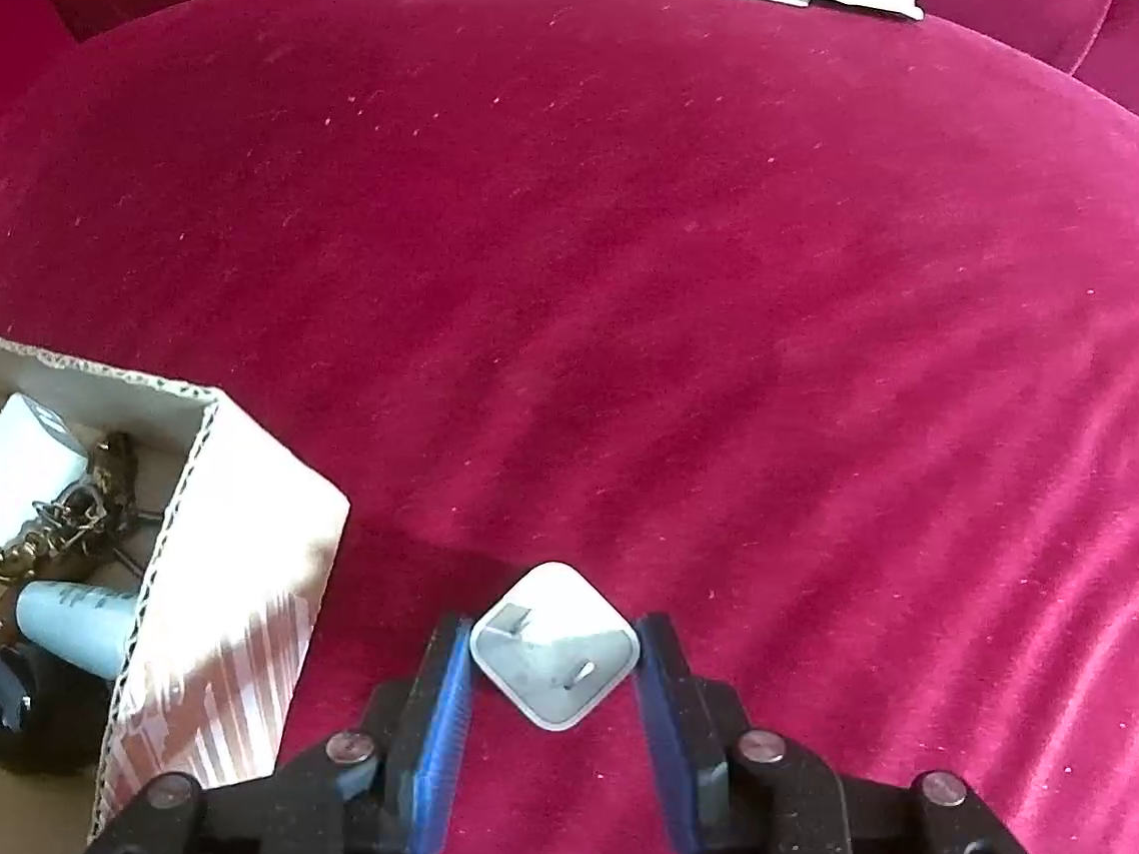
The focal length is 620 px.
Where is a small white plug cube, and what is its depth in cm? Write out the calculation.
Pixel: (551, 646)
Edges: (503, 595), (606, 698)
Size in the image = sqrt((606 - 503)**2 + (698 - 595)**2) = 146 px
True size ~ 2.8 cm
Depth = focal length * true size / size in the image = 620 * 2.8 / 146 = 11.9 cm
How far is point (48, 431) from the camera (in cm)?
14.5
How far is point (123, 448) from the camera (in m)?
0.161
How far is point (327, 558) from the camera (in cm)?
15.2
